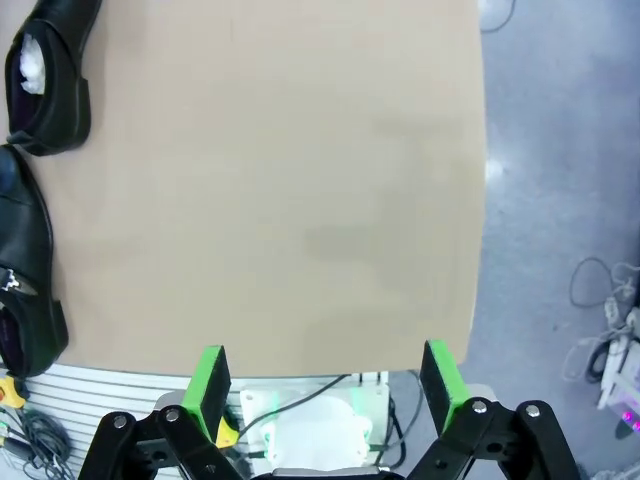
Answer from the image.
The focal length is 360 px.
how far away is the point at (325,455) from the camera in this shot 46.9 cm
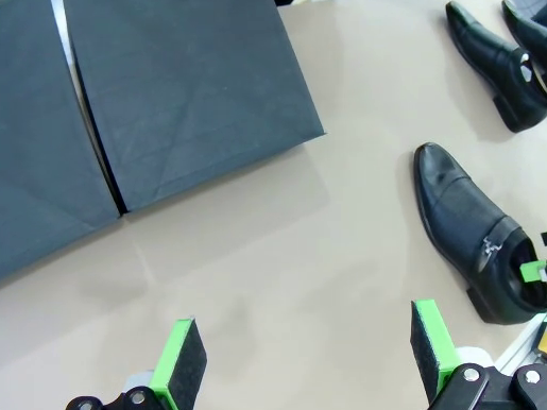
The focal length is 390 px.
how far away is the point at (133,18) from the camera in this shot 32.2 cm
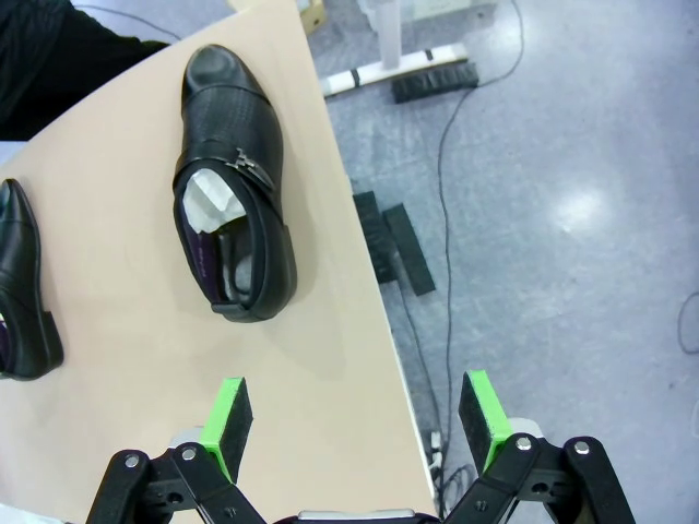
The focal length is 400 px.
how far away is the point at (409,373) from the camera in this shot 126.7 cm
